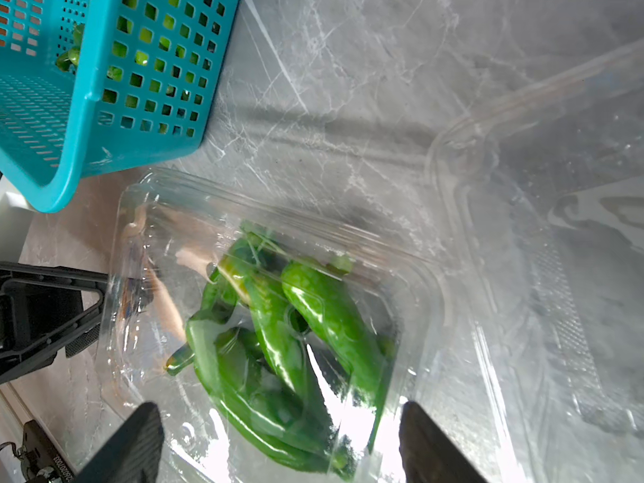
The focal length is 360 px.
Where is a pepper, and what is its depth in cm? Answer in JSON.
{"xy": [318, 295], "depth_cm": 16.4}
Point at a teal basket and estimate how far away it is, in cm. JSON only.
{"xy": [145, 108], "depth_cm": 20.4}
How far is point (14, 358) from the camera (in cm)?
20.9
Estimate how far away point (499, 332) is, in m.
0.156
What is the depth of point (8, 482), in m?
0.421
